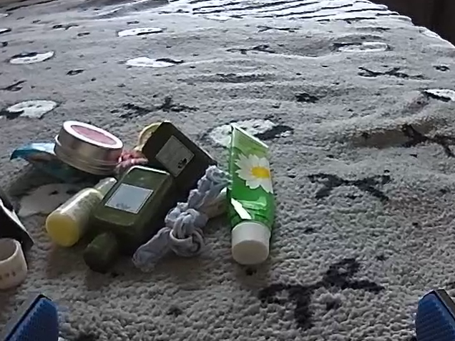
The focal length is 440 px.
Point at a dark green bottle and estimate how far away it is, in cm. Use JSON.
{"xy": [128, 214], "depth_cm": 33.7}
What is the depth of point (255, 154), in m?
0.423
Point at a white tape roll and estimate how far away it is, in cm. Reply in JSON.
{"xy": [4, 262], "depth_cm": 28.6}
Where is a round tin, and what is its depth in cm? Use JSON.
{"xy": [89, 147], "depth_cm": 39.2}
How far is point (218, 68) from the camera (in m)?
0.683
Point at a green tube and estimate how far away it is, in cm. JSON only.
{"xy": [251, 192], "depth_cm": 37.6}
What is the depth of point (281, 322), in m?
0.276
